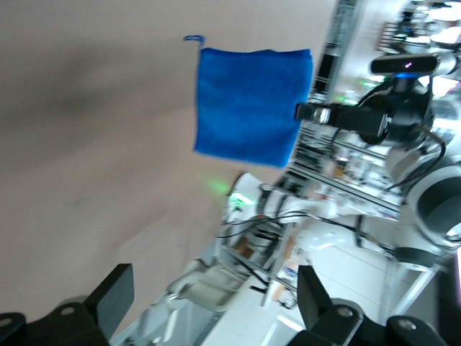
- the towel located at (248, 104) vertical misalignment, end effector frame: 0.141 metres up
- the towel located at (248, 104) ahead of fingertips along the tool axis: 0.236 metres
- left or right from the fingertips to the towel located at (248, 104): Right
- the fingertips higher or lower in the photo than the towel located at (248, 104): Lower
